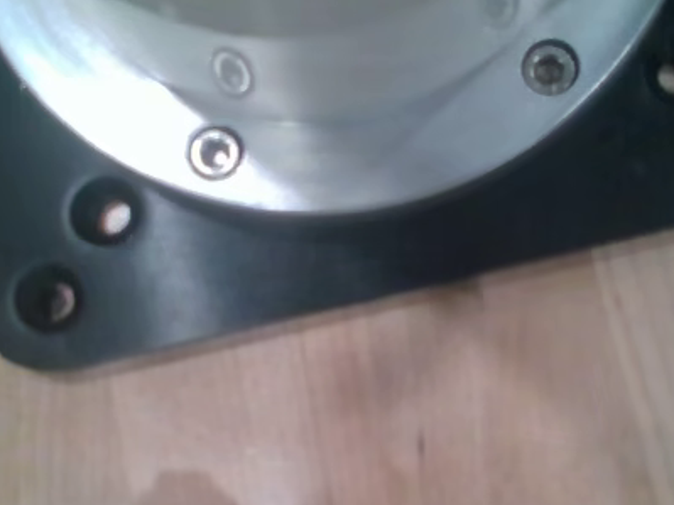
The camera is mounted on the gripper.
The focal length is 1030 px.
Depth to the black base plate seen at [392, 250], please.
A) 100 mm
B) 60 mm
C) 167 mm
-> C
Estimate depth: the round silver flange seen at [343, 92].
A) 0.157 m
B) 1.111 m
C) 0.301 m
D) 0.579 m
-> A
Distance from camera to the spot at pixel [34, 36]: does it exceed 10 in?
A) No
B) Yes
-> A
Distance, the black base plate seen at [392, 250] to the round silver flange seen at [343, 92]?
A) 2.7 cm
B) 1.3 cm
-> A
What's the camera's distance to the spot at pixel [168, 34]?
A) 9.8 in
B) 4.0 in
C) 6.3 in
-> C
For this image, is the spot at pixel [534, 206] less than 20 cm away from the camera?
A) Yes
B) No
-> A
